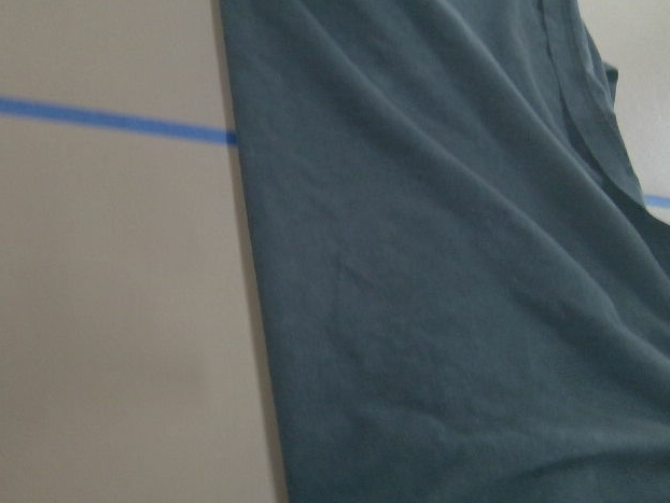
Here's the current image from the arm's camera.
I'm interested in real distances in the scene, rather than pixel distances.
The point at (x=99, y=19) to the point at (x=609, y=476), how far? The distance is about 0.414 metres.
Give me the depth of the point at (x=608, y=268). It's about 0.364 metres away.
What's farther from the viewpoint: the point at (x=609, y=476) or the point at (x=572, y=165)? I think the point at (x=572, y=165).
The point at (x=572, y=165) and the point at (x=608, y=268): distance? About 0.080 metres apart.
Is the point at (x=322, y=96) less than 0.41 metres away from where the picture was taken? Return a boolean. true
